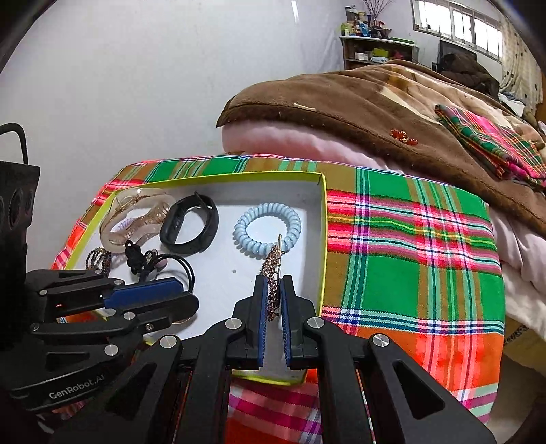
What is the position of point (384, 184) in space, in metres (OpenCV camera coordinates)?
(0.113, -0.045, 0.185)

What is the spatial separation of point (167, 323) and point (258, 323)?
6.3cm

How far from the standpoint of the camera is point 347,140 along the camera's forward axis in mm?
288

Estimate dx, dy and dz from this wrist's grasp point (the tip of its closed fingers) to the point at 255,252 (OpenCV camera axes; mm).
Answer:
(-13, -19, 31)

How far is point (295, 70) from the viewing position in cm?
119.2

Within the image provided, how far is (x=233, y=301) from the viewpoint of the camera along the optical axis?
0.143 meters

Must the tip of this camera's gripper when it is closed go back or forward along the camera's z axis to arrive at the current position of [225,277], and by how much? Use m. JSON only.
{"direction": "forward", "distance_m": 0.027}

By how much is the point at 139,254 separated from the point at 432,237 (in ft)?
0.841

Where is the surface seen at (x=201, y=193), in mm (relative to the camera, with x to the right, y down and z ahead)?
(-72, -37, 207)

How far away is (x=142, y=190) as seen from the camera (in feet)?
0.610

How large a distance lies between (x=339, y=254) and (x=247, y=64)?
125.2 cm

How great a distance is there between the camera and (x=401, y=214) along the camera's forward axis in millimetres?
162

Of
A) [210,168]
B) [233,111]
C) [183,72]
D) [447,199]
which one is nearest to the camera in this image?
[447,199]

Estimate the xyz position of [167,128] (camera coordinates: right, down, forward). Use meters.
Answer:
(-0.484, -0.473, 0.815)

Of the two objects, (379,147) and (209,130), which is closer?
(379,147)

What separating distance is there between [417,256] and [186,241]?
20.1 centimetres

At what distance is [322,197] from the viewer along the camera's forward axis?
6.13 inches

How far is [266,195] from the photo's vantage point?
191 mm

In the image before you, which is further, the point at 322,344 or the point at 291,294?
the point at 291,294

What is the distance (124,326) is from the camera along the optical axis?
7.8 cm

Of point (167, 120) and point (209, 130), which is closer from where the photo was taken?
point (167, 120)

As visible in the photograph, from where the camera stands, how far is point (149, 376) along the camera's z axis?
0.051m

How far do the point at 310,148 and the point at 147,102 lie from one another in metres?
0.819

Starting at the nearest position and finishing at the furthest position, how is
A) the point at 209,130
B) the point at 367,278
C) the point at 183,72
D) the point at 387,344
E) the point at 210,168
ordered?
the point at 387,344, the point at 367,278, the point at 210,168, the point at 183,72, the point at 209,130

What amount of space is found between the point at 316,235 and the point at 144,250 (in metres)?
0.172

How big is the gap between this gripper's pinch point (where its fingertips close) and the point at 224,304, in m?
0.041

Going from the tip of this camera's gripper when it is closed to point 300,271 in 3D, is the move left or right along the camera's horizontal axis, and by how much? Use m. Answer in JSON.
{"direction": "right", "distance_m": 0.020}
